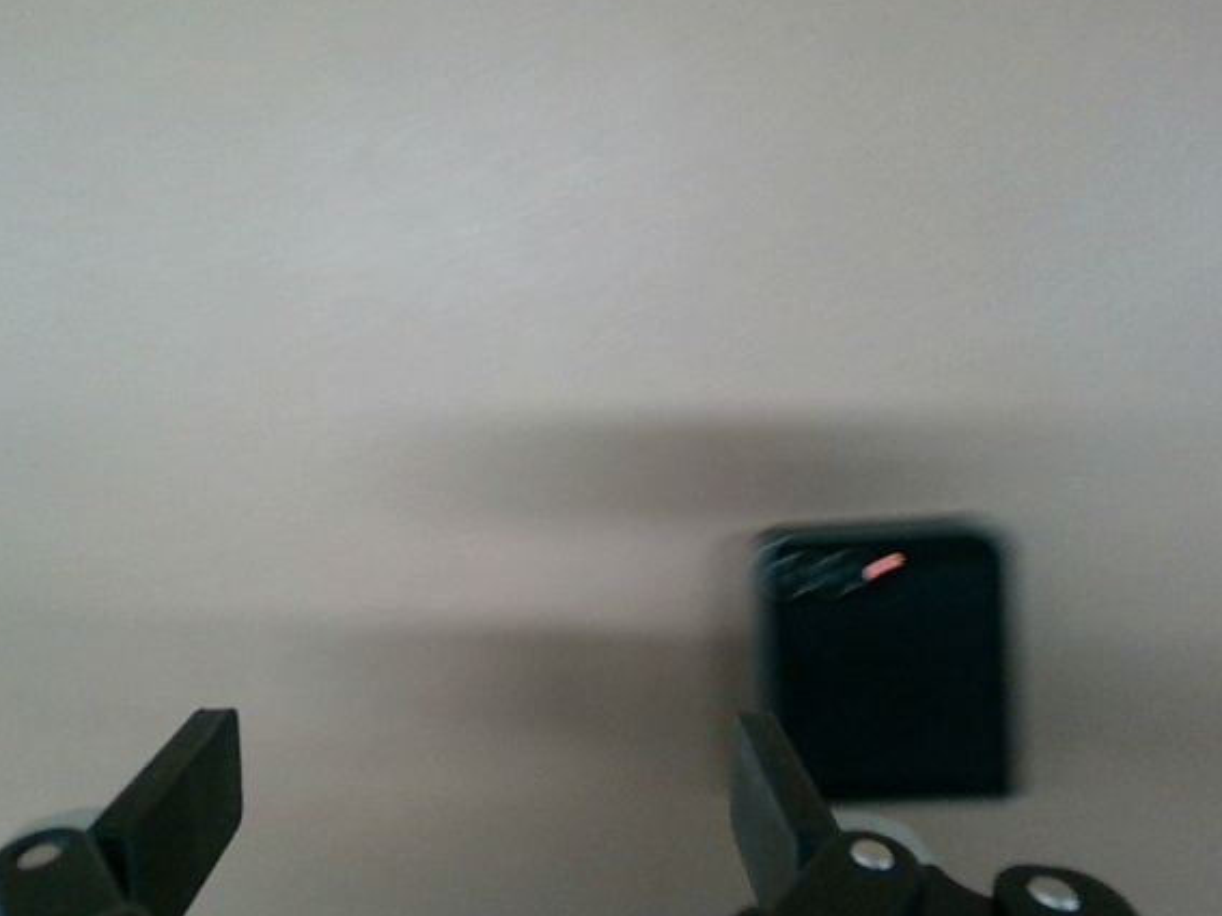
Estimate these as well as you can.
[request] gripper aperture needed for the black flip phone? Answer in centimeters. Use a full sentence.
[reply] The width across the black flip phone works out to 6.2 cm.
